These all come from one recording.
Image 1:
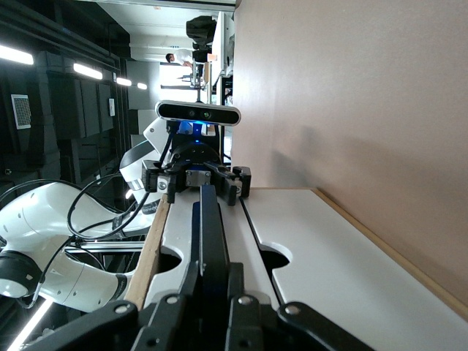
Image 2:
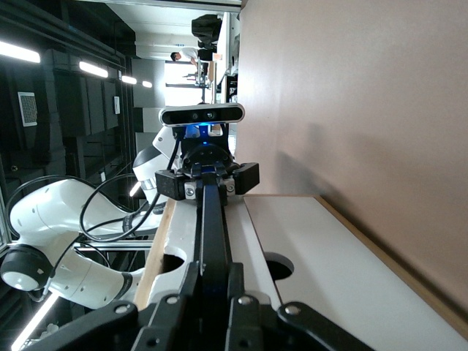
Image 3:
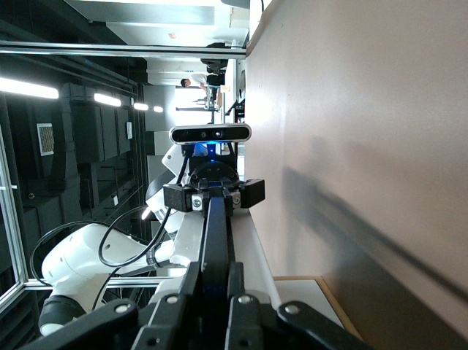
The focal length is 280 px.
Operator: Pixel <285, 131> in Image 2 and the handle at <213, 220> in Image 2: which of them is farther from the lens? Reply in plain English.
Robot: Probably pixel <285, 131> in Image 2.
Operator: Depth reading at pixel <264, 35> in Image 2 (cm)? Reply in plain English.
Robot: It's roughly 75.7 cm from the lens.
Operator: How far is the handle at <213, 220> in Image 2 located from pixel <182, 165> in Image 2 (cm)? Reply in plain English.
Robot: approx 15.9 cm
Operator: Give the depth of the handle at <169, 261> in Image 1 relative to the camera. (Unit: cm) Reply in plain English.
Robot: Estimated at 21.5 cm.
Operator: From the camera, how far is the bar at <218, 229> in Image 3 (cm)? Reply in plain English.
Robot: The camera is 18.6 cm from the bar at <218, 229> in Image 3.
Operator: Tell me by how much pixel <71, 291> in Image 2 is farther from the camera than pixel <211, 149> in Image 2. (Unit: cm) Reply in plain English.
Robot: Around 26.3 cm, I think.
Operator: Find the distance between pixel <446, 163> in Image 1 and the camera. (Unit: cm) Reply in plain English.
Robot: Its depth is about 18.2 cm.
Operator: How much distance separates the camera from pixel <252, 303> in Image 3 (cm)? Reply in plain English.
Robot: It's roughly 11.6 cm from the lens.
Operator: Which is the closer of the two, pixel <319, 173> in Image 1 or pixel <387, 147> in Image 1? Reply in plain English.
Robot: Pixel <387, 147> in Image 1.
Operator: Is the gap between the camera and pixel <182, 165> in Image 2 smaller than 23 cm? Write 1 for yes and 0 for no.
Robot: 0
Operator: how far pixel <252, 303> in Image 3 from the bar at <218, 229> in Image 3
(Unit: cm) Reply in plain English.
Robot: My estimate is 7.5 cm.
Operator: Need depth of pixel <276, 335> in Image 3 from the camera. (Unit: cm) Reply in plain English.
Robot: The camera is 10.8 cm from pixel <276, 335> in Image 3.
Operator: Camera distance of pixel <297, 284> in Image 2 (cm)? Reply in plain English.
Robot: 18.7 cm from the camera.
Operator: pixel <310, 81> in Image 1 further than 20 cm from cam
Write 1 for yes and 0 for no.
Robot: 1
